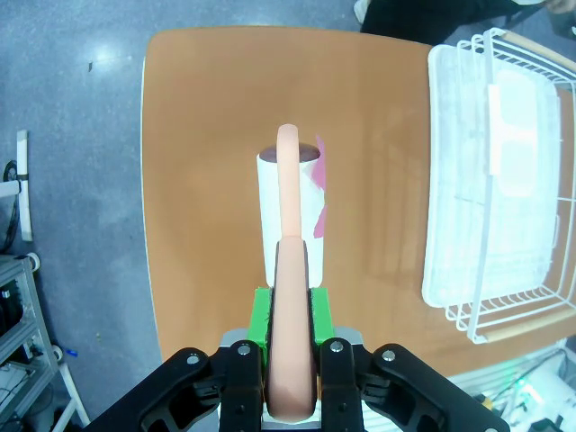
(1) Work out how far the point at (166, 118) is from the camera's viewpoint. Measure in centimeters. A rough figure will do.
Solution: Its depth is about 41 cm.
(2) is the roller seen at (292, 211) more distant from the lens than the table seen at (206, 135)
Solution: no
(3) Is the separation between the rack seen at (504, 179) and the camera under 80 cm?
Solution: yes
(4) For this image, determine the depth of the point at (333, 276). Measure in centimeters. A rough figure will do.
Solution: The point at (333, 276) sits about 48 cm away.
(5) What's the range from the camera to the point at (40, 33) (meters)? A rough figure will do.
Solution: Looks like 0.98 m.
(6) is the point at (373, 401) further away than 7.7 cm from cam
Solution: yes
